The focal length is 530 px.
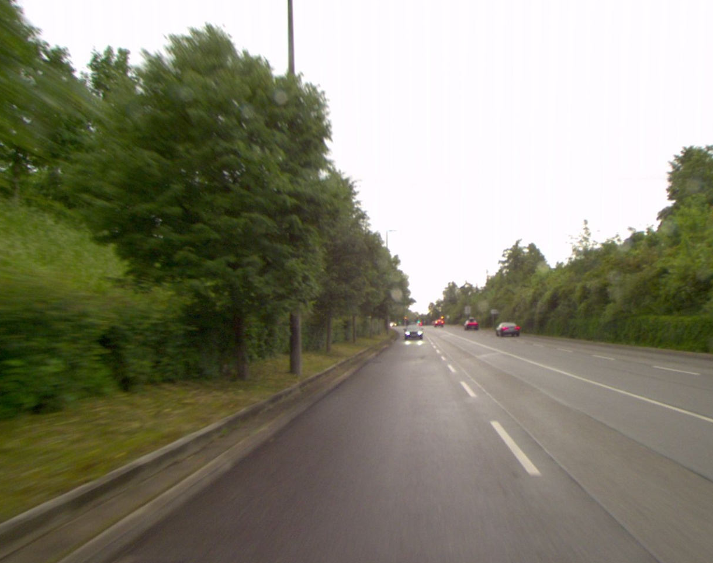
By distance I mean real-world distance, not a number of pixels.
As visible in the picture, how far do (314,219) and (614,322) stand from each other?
24.8 metres

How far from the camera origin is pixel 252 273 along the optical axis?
410 inches

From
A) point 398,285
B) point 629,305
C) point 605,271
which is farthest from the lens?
point 398,285

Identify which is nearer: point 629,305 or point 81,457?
point 81,457

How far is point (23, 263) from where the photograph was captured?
16450mm

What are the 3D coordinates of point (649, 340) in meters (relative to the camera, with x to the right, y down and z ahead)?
(14.48, 2.91, 24.45)

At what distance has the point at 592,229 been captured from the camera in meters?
43.0

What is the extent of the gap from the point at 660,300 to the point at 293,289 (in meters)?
21.9

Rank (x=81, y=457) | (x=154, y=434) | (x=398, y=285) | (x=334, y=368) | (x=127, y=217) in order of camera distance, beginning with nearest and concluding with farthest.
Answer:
(x=81, y=457) < (x=154, y=434) < (x=127, y=217) < (x=334, y=368) < (x=398, y=285)

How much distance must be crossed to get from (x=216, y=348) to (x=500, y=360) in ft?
42.3

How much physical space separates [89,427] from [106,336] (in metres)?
1.43

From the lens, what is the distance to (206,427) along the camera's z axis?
7.46 m

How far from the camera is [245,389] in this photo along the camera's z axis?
11020 mm

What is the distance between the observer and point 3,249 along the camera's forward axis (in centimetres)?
1717

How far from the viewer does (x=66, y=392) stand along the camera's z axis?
22.9 feet

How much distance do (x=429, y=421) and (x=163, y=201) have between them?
233 inches

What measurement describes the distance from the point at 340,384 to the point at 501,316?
62.8 meters

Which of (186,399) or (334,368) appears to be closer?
(186,399)

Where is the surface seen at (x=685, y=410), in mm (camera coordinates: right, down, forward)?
(5718, 2223, 8434)

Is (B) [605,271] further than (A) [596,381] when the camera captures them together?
Yes

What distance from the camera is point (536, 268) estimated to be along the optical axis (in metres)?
68.3

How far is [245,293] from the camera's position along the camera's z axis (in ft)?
34.4

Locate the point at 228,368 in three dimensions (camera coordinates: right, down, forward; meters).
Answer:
(-2.85, 2.04, 12.47)
